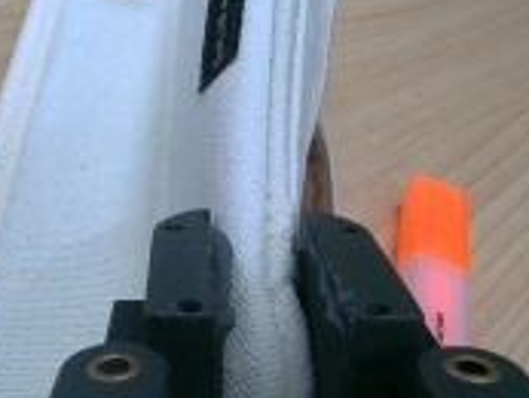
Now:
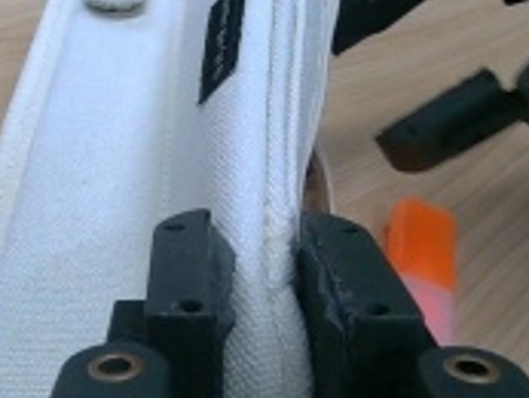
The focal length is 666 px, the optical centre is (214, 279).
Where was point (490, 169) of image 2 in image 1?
[505, 146]
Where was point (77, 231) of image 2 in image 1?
[82, 211]
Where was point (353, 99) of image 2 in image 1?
[364, 75]
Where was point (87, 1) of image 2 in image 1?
out of view
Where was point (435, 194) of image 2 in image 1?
[449, 171]
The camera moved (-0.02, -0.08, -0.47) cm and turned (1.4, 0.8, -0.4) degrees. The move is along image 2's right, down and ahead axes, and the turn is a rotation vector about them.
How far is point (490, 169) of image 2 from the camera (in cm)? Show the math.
In image 1: (505, 146)
Lens distortion: small
With the camera's turn undone = (505, 146) rotated by (-1.4, -0.8, 0.4) degrees = (494, 166)
Parallax in x = 494 - 490 = 4 px, too small to triangulate
Depth ≈ 30.9 cm
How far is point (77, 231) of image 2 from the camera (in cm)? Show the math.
In image 1: (82, 211)
Lens distortion: small
With the camera's turn undone = (82, 211) rotated by (-1.4, -0.8, 0.4) degrees = (73, 226)
Parallax in y = 226 - 231 = -5 px, too small to triangulate
Depth ≈ 19.9 cm
